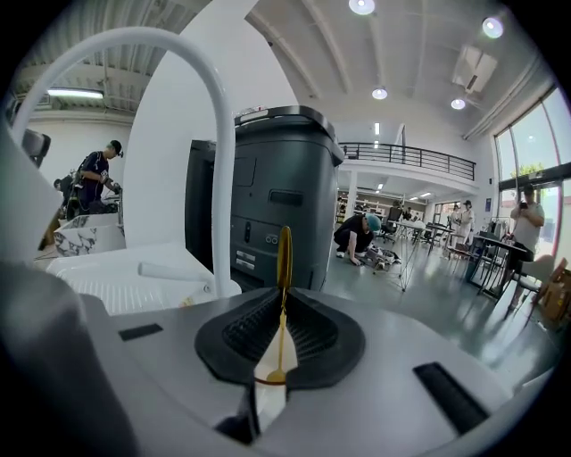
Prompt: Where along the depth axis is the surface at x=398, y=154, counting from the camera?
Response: 3.668 metres

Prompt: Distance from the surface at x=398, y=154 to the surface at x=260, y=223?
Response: 5.777 metres

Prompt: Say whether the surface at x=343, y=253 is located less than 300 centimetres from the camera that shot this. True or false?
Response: true

